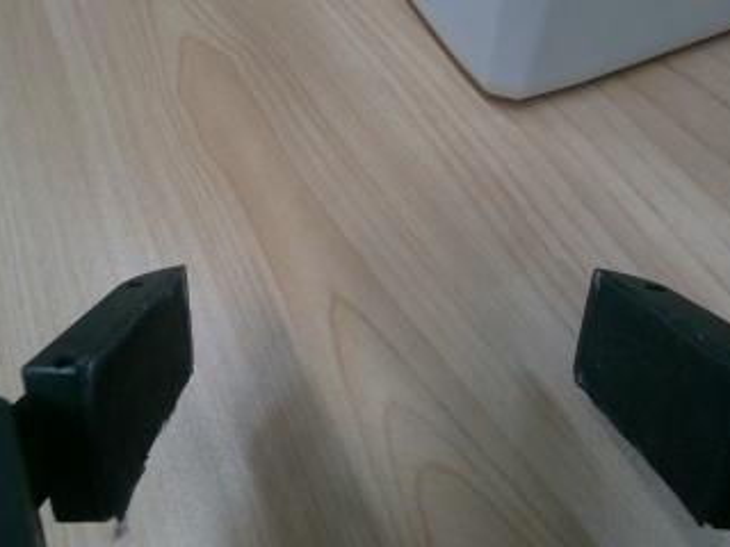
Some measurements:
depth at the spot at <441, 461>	11.4cm
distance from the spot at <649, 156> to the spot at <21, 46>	23.4cm
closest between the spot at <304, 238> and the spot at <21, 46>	the spot at <304, 238>
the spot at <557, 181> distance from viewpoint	14.7cm
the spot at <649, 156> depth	14.8cm
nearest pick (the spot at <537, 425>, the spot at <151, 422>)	the spot at <151, 422>
